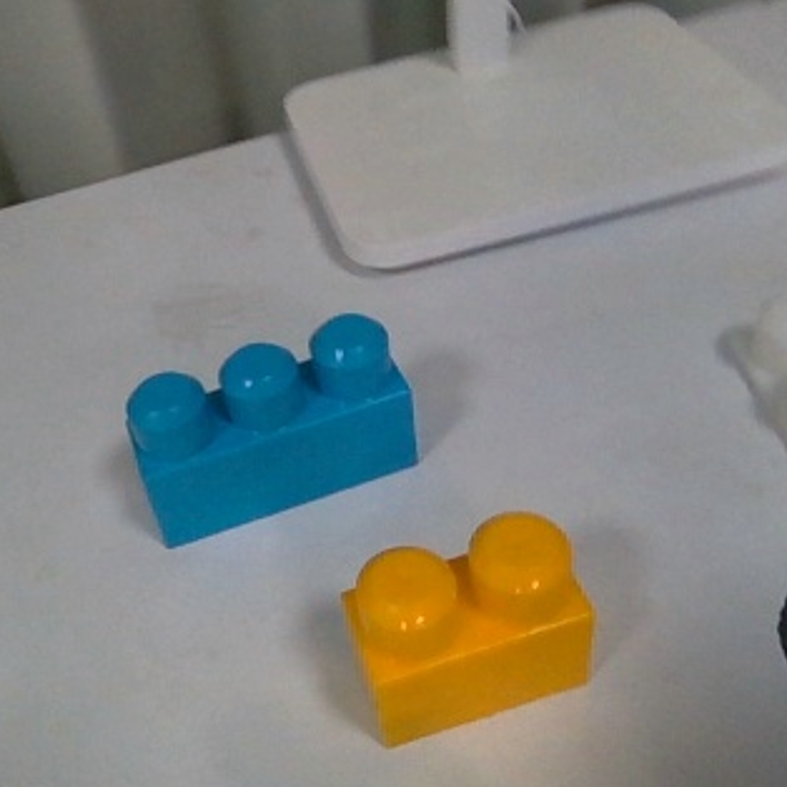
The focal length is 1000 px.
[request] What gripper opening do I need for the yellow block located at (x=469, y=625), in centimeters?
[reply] 6.3 cm
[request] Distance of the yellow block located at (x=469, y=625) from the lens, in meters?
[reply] 0.268 m
